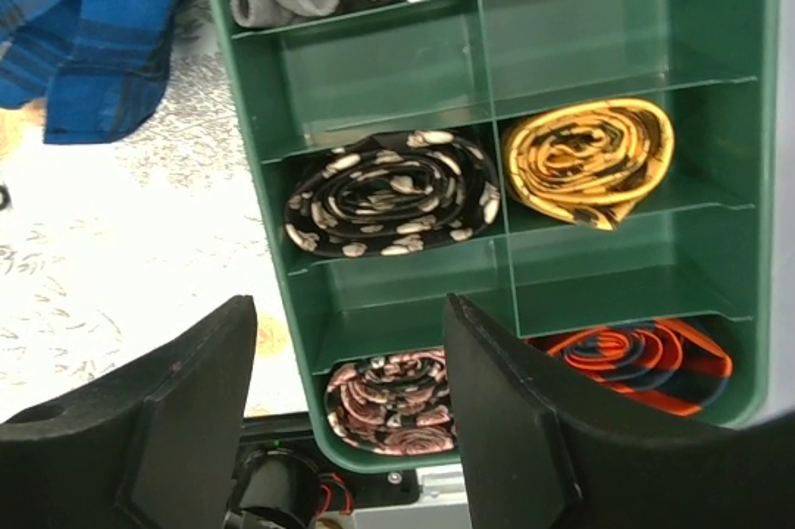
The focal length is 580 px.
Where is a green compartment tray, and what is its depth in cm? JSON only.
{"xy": [673, 28], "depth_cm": 31.0}
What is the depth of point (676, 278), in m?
0.34
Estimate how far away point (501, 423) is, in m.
0.09
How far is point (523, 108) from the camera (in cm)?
28.7
